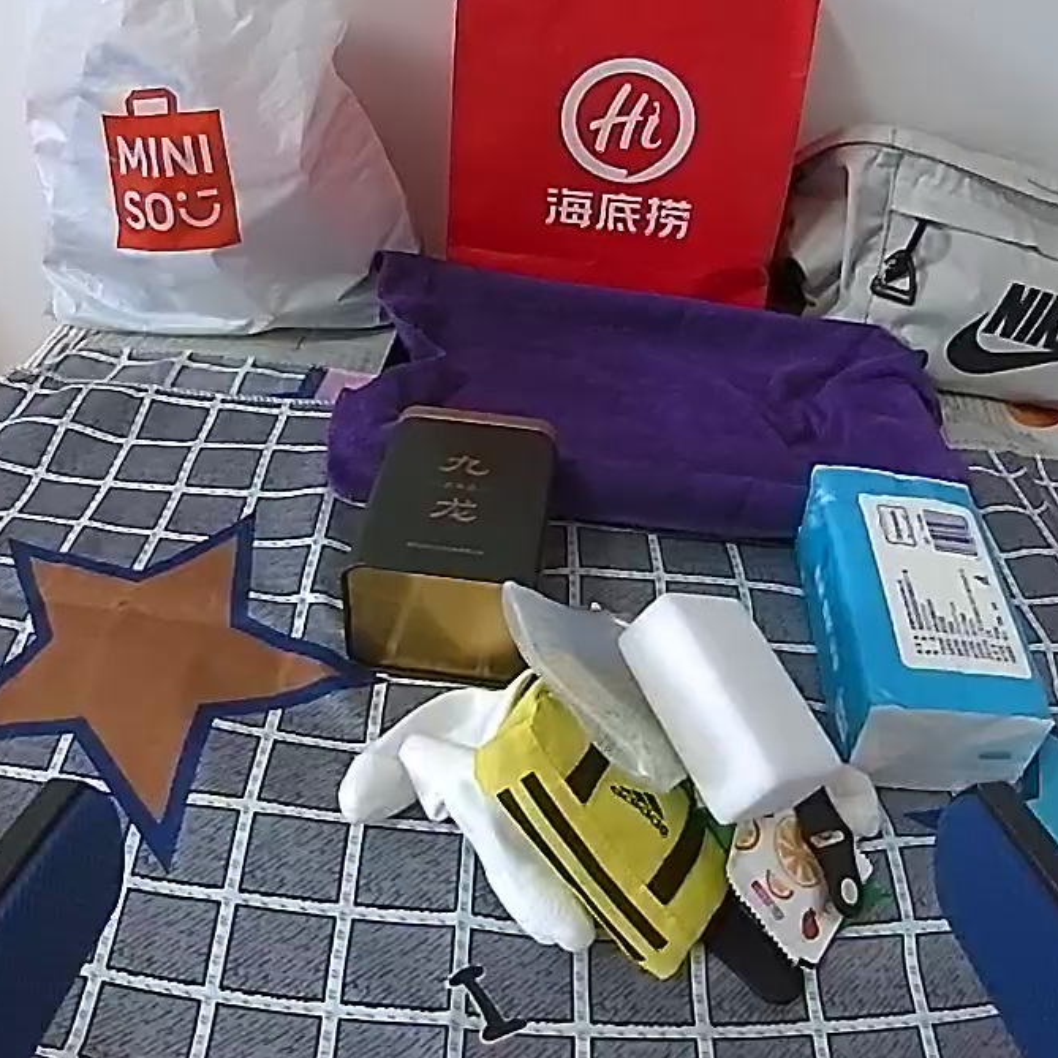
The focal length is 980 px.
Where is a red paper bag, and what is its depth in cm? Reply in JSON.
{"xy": [628, 111], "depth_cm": 58.2}
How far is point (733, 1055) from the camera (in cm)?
29.5
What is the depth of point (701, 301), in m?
0.656
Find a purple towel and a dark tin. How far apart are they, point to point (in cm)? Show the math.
Purple towel: at (644, 411), depth ≈ 59.7 cm
Dark tin: at (454, 546), depth ≈ 39.6 cm
Difference across the image ≈ 12.6 cm
Depth difference = 59.7 - 39.6 = 20.1 cm
Distance = √(difference across the image² + depth difference²) = √(12.6² + 20.1²) = 23.7 cm
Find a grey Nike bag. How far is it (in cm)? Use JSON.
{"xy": [1008, 285], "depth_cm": 62.0}
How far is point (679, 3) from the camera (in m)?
0.538
